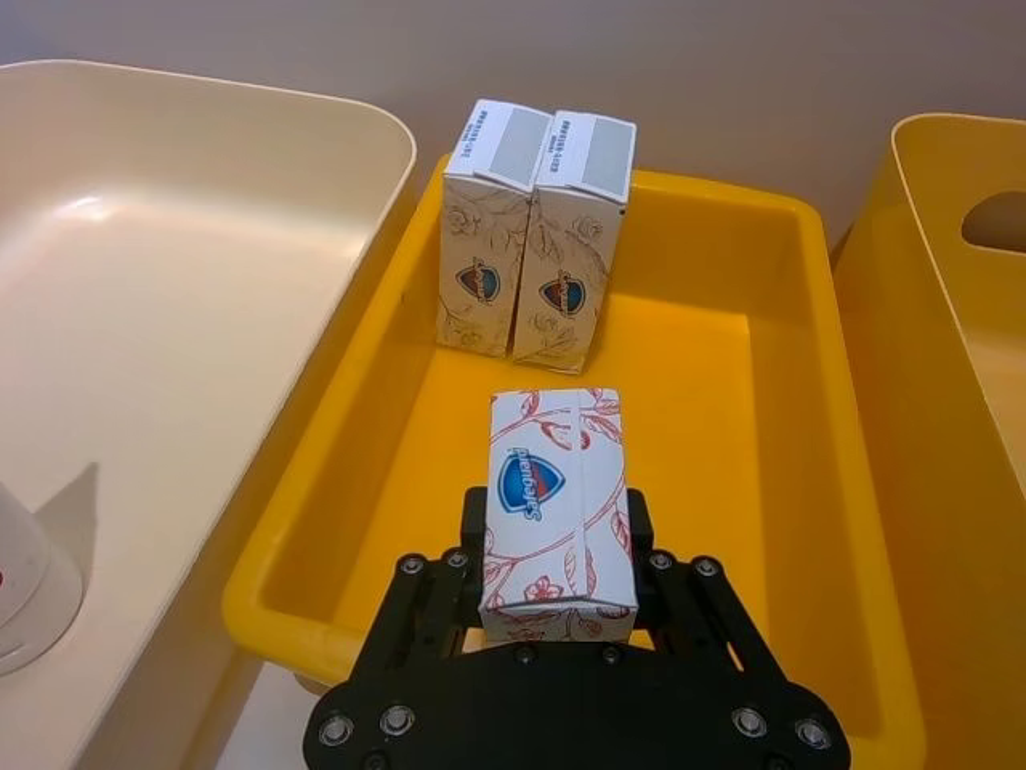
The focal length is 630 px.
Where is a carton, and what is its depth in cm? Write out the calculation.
Location: (557, 536)
Edge pixels: (486, 515), (627, 513)
Size in the image = sqrt((627 - 486)^2 + (515 - 513)^2) = 141 px
Physical size: about 3.3 cm
Depth = focal length * physical size / size in the image = 630 * 3.3 / 141 = 14.7 cm
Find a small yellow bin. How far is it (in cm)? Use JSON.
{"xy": [722, 352], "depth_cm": 32.2}
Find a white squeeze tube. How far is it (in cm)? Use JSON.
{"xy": [40, 581], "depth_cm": 20.7}
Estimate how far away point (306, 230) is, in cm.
36.3
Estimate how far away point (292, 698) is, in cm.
21.4
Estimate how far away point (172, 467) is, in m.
0.267
